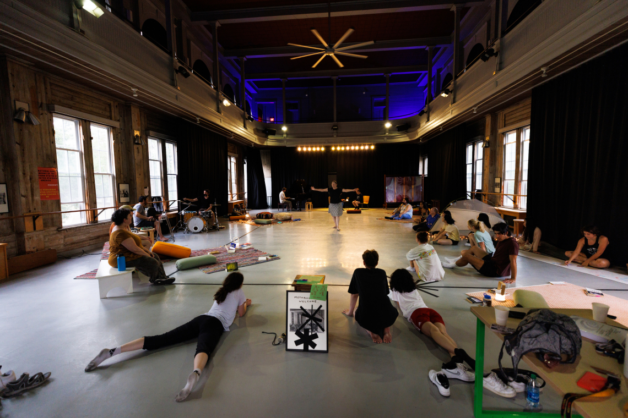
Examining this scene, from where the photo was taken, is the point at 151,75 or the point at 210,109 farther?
the point at 210,109

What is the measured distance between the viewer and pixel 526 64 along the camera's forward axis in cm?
589

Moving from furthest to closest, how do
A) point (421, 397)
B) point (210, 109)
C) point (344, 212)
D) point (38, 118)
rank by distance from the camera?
point (344, 212) → point (210, 109) → point (38, 118) → point (421, 397)

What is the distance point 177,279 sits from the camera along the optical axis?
15.3ft

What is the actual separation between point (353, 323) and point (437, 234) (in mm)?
5232

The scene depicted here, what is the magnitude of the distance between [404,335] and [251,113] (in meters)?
17.8

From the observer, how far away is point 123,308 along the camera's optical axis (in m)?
3.54

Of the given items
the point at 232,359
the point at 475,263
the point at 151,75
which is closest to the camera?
the point at 232,359

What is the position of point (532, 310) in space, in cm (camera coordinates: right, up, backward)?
(121, -56, -160)

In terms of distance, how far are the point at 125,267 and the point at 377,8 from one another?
10.3m

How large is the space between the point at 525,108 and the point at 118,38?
1016 cm

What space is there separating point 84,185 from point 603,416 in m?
8.90

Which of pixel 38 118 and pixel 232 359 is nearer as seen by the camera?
pixel 232 359

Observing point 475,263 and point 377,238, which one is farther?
point 377,238

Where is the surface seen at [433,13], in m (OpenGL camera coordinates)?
(4.20, 6.87, -10.12)

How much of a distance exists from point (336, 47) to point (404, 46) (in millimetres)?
4892

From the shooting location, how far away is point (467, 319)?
310 centimetres

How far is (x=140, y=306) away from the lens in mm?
3600

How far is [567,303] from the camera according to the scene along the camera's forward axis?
3486 mm

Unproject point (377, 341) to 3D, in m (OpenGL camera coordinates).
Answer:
(0.59, -1.22, -2.66)

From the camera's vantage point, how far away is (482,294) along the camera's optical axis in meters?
3.77

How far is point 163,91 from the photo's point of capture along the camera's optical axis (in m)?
7.59

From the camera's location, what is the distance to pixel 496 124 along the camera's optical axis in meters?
9.49
